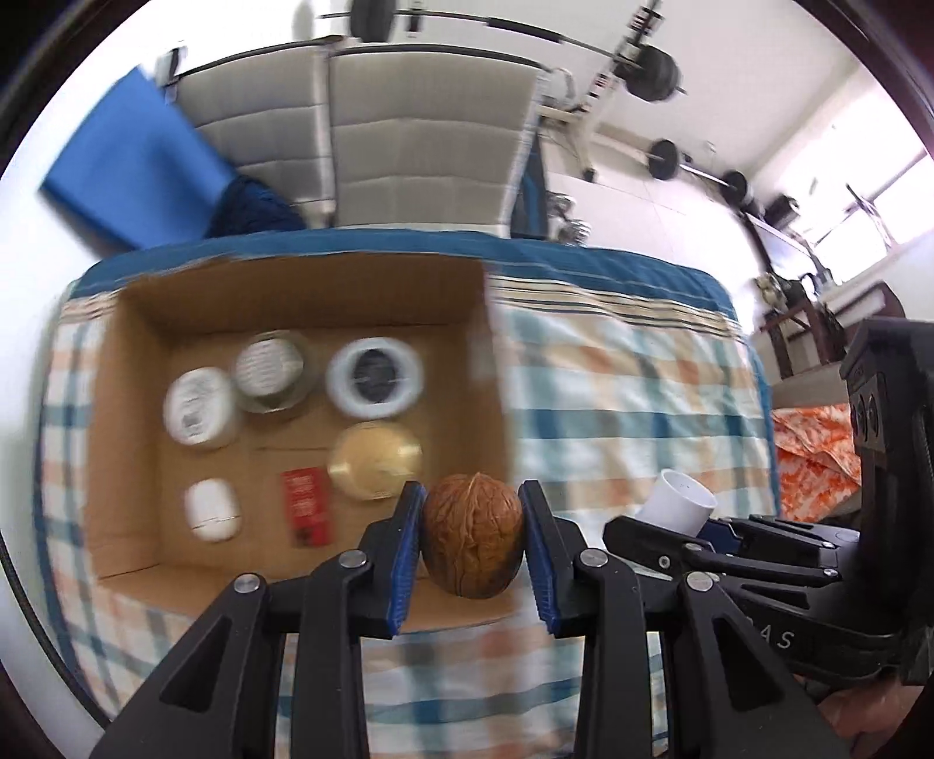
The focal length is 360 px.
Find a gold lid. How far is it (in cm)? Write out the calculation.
Position in the image: (374, 462)
Opposite edges: (375, 422), (375, 500)
Span in pixels = 500 - 422 = 78 px
Physical span ≈ 6.3 cm
Distance = focal length × physical span / span in pixels = 360 × 6.3 / 78 = 29.1 cm
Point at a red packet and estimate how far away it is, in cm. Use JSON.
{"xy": [307, 508], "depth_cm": 27.8}
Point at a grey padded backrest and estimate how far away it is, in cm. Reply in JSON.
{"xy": [409, 146], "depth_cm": 57.3}
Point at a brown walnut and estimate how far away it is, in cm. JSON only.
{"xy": [471, 535], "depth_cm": 9.5}
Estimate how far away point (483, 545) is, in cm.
9.5
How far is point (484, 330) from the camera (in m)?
0.273
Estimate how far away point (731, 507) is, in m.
0.368
